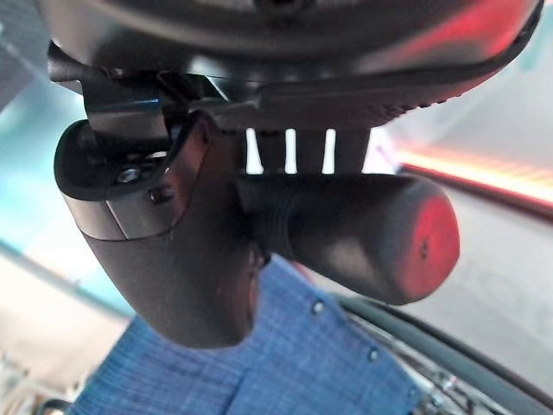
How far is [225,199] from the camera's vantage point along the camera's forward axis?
0.07 m

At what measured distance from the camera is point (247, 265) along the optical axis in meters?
0.09

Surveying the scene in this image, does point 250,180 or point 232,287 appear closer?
point 232,287

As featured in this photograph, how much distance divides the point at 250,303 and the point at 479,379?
10.96 inches

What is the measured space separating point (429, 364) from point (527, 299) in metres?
0.57

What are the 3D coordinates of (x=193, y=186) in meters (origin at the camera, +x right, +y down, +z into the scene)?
(-0.020, -0.007, 0.063)

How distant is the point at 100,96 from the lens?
0.06 metres

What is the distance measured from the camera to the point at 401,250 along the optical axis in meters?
0.07

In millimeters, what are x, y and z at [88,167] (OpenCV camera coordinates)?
(-43, -11, 61)

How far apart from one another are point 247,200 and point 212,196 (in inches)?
1.06

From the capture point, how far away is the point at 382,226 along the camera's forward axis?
6.6 cm

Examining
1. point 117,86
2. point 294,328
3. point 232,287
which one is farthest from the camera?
point 294,328

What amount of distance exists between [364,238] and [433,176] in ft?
3.87

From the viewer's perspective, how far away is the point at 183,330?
77 mm

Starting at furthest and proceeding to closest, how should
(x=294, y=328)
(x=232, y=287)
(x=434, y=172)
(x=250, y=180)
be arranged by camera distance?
(x=434, y=172)
(x=294, y=328)
(x=250, y=180)
(x=232, y=287)

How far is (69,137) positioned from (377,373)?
12.37 inches

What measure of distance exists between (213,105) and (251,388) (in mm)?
197

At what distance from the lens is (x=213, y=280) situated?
73mm

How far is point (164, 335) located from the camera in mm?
79

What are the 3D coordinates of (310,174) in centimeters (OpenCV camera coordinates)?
(1.3, -1.5, 9.3)

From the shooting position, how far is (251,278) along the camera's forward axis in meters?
0.09

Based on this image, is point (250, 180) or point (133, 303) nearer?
point (133, 303)

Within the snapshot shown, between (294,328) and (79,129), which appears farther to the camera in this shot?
(294,328)
